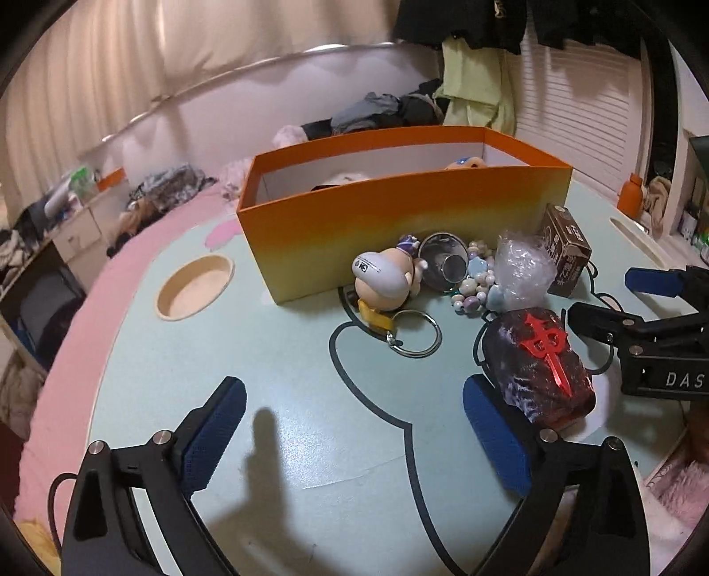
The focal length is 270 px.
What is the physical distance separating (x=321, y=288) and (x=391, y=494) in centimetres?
12.1

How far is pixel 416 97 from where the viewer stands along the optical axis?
0.978 metres

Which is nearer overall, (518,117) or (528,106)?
(528,106)

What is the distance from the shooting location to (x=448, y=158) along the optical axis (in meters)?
0.243

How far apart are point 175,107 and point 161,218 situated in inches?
23.55

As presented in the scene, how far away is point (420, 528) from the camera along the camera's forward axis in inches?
2.91

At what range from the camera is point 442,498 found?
8.1 centimetres

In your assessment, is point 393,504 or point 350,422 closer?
point 393,504

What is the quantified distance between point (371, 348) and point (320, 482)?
69 millimetres

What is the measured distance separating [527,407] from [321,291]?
130 millimetres

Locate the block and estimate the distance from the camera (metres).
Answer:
(539,363), 0.087 metres

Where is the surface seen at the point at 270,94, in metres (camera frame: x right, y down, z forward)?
(-0.413, -1.017, 1.005)

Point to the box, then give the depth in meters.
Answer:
(399, 213), 0.140 meters

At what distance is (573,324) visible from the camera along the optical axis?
0.398 feet

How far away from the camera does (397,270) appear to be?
0.131m

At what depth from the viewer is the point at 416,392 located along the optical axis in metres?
0.116

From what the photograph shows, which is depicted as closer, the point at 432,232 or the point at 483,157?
the point at 432,232

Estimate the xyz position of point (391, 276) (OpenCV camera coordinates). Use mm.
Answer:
(17, -12, 130)

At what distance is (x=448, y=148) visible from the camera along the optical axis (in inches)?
9.25
